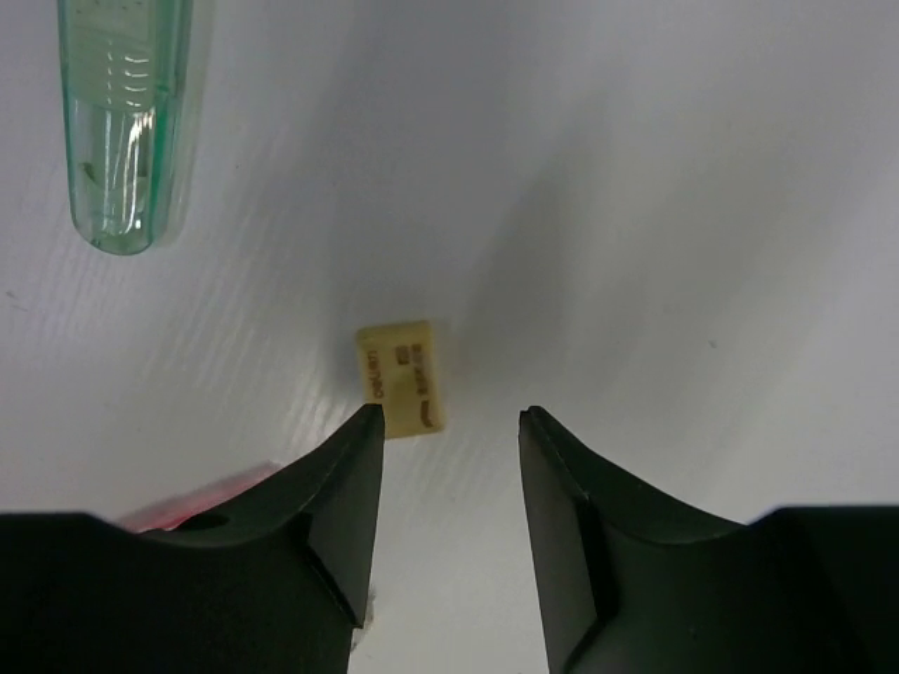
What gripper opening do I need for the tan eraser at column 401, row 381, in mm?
It measures about 22mm.
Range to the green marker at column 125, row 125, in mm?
Looks like 135mm.
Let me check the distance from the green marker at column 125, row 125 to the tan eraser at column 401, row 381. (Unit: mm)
That's roughly 96mm.
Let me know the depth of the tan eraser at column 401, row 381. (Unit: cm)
I'd estimate 16cm.
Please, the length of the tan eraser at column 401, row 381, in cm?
About 3cm, I think.
